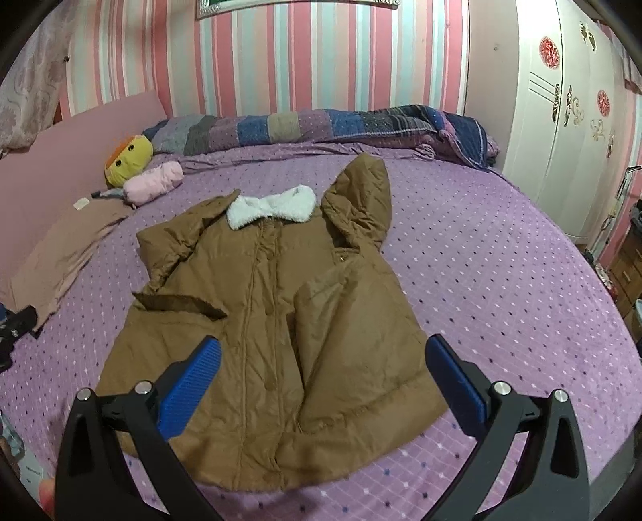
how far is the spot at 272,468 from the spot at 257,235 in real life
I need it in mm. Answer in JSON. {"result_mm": 501}
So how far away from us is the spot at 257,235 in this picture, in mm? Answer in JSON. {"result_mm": 587}
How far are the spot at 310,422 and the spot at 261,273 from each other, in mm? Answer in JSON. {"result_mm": 306}
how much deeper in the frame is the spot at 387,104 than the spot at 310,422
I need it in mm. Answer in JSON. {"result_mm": 1139}
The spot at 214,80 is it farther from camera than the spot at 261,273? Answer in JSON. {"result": true}
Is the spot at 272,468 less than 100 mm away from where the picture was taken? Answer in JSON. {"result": false}
